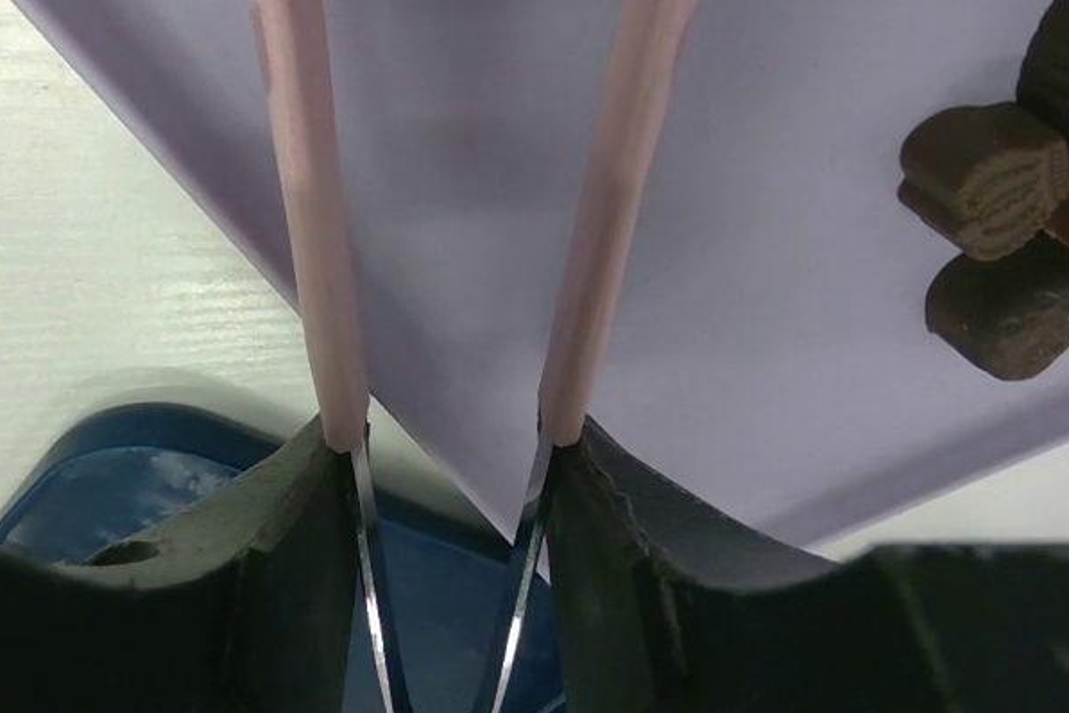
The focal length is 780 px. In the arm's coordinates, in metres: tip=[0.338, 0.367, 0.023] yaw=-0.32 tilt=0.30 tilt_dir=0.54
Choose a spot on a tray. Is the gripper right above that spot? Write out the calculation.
Tray: at (783, 391)
Where the gripper would land: (444, 377)
Offset right in the image: about 0.078 m
Offset up in the image: about -0.016 m
Image right, in the arm's axes = (cos(yaw), sin(yaw)) = (cos(-0.32), sin(-0.32)) = (0.949, -0.315)
Image up, in the arm's axes = (-sin(yaw), cos(yaw)) = (0.315, 0.949)
Move = offset right * image right + offset up * image up = 0.078 * (0.949, -0.315) + (-0.016) * (0.315, 0.949) = (0.069, -0.040) m
Goal = tip + move = (0.338, 0.367) + (0.069, -0.040) = (0.407, 0.327) m
Distance to move = sqrt(0.069^2 + (-0.040)^2) = 0.080 m
Lined up (within 0.02 m)? 0.080 >= 0.02, so no
